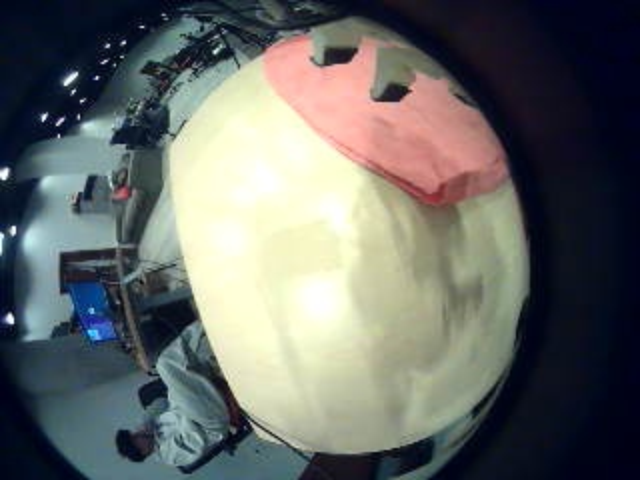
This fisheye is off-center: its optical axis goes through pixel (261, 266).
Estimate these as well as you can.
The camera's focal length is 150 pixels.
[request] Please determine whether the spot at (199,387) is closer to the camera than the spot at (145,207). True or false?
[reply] true
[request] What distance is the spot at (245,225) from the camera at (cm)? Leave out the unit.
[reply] 17.5
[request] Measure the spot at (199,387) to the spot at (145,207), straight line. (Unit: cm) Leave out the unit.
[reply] 303.3
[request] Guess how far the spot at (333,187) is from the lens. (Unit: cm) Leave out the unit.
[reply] 11.6
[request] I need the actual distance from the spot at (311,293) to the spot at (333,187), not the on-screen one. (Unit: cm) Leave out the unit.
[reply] 10.0
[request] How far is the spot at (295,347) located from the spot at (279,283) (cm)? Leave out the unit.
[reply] 7.4
